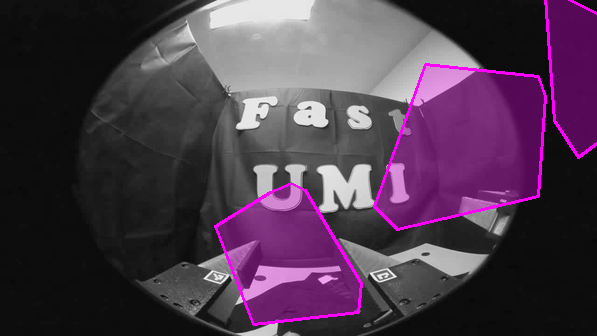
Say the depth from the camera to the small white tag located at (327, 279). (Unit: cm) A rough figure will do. Estimated at 42 centimetres.
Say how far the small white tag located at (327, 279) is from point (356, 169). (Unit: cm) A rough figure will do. Approximately 67 centimetres.
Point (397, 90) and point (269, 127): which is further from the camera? point (397, 90)
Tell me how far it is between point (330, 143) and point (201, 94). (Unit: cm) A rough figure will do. Straight line: 89 centimetres.
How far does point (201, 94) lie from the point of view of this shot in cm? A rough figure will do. 64 centimetres.
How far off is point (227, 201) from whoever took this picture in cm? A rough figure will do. 80 centimetres from the camera.
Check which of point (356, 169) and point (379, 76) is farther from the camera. Point (379, 76) is further away.
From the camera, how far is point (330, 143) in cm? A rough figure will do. It's 88 centimetres away.
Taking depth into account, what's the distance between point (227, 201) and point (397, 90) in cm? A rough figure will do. Just about 245 centimetres.
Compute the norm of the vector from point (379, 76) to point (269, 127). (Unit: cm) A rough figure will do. Somewhere around 222 centimetres.
